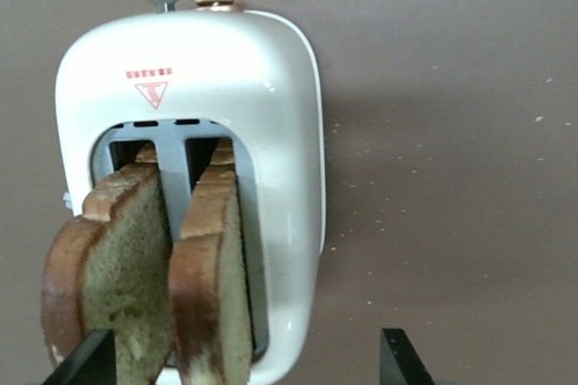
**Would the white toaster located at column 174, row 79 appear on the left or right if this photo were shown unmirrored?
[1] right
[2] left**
[2] left

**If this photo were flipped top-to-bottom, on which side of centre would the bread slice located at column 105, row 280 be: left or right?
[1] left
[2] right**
[1] left

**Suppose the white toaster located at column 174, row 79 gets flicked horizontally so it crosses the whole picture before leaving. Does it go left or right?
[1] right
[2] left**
[1] right

